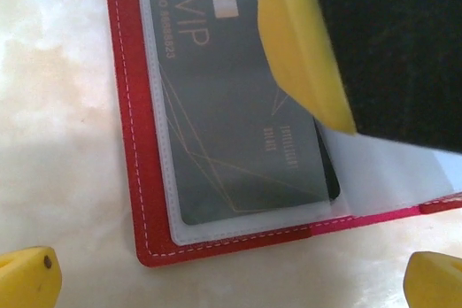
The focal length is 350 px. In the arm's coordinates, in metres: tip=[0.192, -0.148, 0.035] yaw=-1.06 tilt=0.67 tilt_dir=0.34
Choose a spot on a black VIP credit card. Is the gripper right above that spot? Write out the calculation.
Black VIP credit card: pixel (248, 152)
Spot straight below the gripper: (224, 257)
Error right in the picture ~ 0.007 m
Error up in the picture ~ 0.034 m
Picture right, in the arm's axes = (cos(yaw), sin(yaw)) = (cos(-1.06), sin(-1.06)) = (0.489, -0.872)
Picture up, in the arm's axes = (-sin(yaw), cos(yaw)) = (0.872, 0.489)
Move = error right * picture right + error up * picture up = 0.007 * (0.489, -0.872) + 0.034 * (0.872, 0.489) = (0.033, 0.011) m
New position = tip + move = (0.192, -0.148) + (0.033, 0.011) = (0.225, -0.137) m
Distance to move = sqrt(0.033**2 + 0.011**2) = 0.035 m
Lined up (within 0.02 m)? 0.035 >= 0.02, so no
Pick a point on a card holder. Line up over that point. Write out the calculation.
Card holder: pixel (389, 180)
Spot straight below the gripper: (224, 257)
Error right in the picture ~ 0.049 m
Error up in the picture ~ 0.023 m
Picture right, in the arm's axes = (cos(yaw), sin(yaw)) = (cos(-1.06), sin(-1.06)) = (0.489, -0.872)
Picture up, in the arm's axes = (-sin(yaw), cos(yaw)) = (0.872, 0.489)
Move = error right * picture right + error up * picture up = 0.049 * (0.489, -0.872) + 0.023 * (0.872, 0.489) = (0.044, -0.031) m
New position = tip + move = (0.192, -0.148) + (0.044, -0.031) = (0.236, -0.179) m
Distance to move = sqrt(0.044**2 + (-0.031)**2) = 0.054 m
Lined up already (within 0.02 m)? 0.054 >= 0.02, so no
